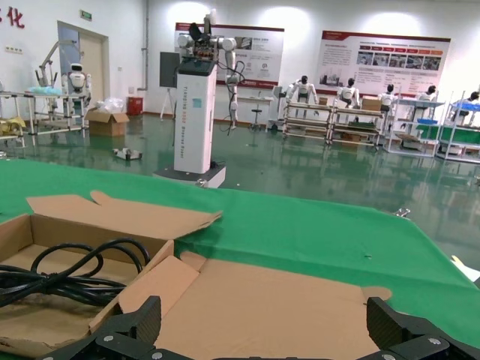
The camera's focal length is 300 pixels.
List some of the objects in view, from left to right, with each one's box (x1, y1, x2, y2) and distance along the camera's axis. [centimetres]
- black coiled cable: [0, 238, 150, 308], 34.2 cm
- open cardboard box: [0, 192, 391, 359], 34.3 cm
- brown cardboard box: [0, 192, 220, 357], 31.6 cm
- metal shelf rack: [0, 92, 25, 148], 429.3 cm
- white humanoid robot: [62, 64, 92, 116], 561.8 cm
- green exit sign: [80, 10, 92, 21], 584.0 cm
- brown cardboard box: [85, 110, 129, 136], 537.6 cm
- red box: [127, 97, 143, 116], 706.3 cm
- white humanoid robot: [154, 10, 244, 188], 260.5 cm
- white robot pedestal: [154, 58, 226, 188], 243.8 cm
- wall poster board: [175, 23, 284, 88], 657.7 cm
- white humanoid robot: [286, 75, 318, 118], 644.9 cm
- wall poster board: [315, 31, 451, 96], 609.2 cm
- brown cardboard box: [318, 98, 328, 106], 662.6 cm
- white humanoid robot: [335, 78, 360, 108], 624.9 cm
- brown cardboard box: [362, 96, 382, 111], 606.2 cm
- white humanoid robot: [378, 84, 398, 113], 591.5 cm
- metal shelf rack: [383, 98, 445, 158], 585.7 cm
- white humanoid robot: [407, 86, 438, 122], 579.7 cm

